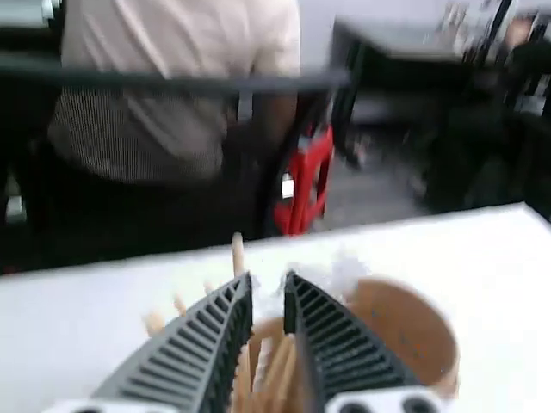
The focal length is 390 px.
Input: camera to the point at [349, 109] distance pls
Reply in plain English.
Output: Maybe 2.12 meters.
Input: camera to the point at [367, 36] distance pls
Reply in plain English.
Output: Maybe 1.93 meters.
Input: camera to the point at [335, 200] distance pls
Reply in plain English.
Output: Maybe 1.84 meters.
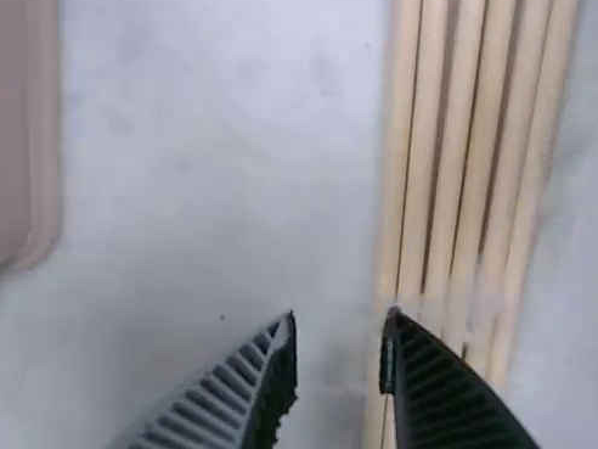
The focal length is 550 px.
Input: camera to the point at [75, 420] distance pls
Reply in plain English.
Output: Maybe 0.18 meters.
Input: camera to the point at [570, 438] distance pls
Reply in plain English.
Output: Maybe 0.14 meters.
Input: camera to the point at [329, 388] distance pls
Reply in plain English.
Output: Maybe 0.15 meters.
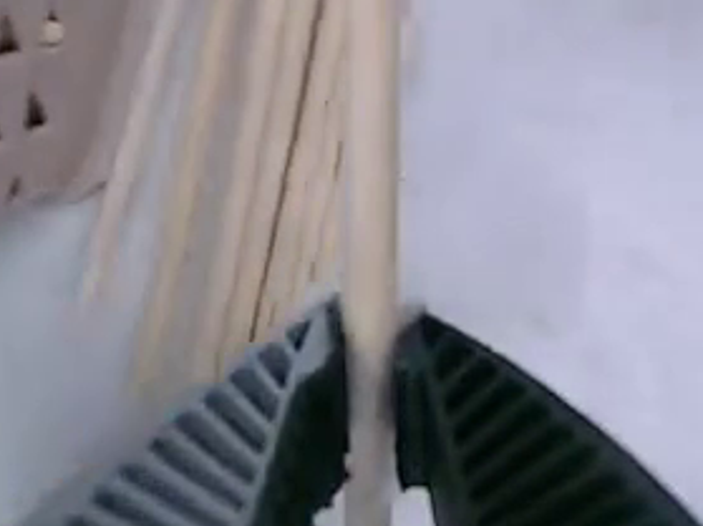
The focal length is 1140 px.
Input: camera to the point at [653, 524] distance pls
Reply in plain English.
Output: Maybe 0.10 meters.
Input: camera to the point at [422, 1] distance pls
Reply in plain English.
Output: Maybe 0.22 meters.
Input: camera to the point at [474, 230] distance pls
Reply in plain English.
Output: Maybe 0.23 meters.
